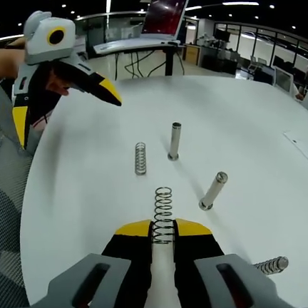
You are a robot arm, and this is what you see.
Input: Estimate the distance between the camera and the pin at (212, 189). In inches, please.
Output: Close to 5.5 in.
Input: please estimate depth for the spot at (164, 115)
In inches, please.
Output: 12.5 in.
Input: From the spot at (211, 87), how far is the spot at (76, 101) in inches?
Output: Close to 18.2 in.
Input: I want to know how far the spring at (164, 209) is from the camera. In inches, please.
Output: Depth: 6.5 in.
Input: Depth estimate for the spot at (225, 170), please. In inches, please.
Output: It's roughly 8.2 in from the lens.
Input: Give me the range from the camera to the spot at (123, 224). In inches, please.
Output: It's roughly 6.0 in from the lens.
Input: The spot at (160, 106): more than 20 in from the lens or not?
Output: no
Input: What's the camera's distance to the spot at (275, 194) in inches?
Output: Somewhere near 6.7 in.
